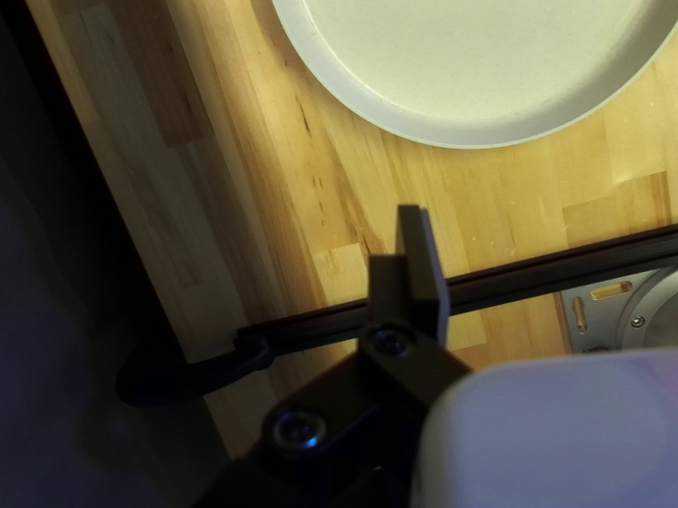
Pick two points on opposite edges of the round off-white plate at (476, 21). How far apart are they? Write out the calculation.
True size ≈ 22.4 cm
Edge pixels: (285, 30), (672, 30)
Size in the image = 672 − 285 = 387 px
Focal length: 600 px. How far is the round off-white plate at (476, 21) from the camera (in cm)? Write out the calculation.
Depth = focal length × true size ÷ size in the image = 600 × 22.4 ÷ 387 = 34.7 cm
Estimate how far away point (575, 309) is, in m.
0.433
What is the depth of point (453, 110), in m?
0.380
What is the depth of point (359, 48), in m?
0.367
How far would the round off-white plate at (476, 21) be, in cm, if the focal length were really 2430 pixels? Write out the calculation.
Depth = focal length × true size ÷ size in the image = 2430 × 22.4 ÷ 387 = 140.7 cm
